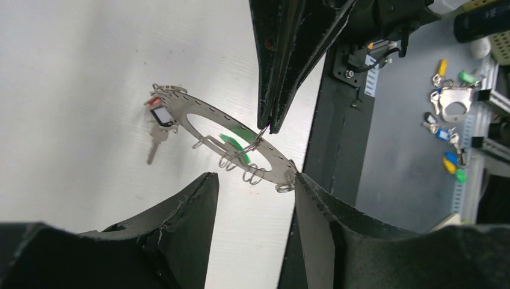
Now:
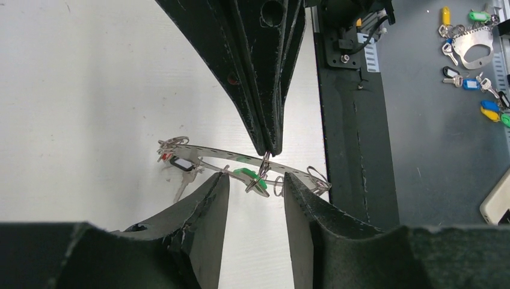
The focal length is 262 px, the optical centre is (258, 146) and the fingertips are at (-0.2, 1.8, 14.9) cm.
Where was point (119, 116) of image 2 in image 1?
[118, 52]
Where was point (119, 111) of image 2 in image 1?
[120, 47]
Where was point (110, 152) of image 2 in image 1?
[97, 85]
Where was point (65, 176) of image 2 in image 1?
[40, 96]
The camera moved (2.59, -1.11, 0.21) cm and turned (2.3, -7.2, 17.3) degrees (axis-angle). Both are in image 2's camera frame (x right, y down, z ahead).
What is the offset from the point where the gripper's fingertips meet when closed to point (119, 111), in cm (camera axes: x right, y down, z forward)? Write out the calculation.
In image 1: (120, 47)
Lens distortion: small
Without the rotation = (120, 47) rotated by (-2.3, 7.2, -17.3) degrees = (141, 102)
Parallax in x = 141 - 119 = 22 px
Pixels from centre = 141 - 258 = -117 px
Depth = (focal length · move right - pixels from centre · move ahead) / parallax = (262 · 2.59 - (-117) · 0.21) / 22 = (678.58 - (-24.57)) / 22 = 703.15 / 22 = 32.0 cm
Right of the camera ≈ -17.1 cm
Down from the camera ≈ -4.4 cm
From the fingertips = (right, down, depth) - fingertips = (-17.1, -4.4, 32.0) - (-0.2, 1.8, 14.9) = (-16.9, -6.2, 17.1) cm
Between the fingers? no
